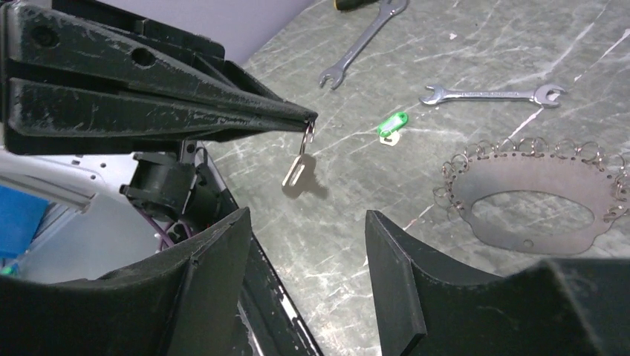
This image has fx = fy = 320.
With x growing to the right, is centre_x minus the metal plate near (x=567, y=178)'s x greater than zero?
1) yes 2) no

2

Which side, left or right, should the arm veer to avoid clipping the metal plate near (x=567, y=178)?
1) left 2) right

1

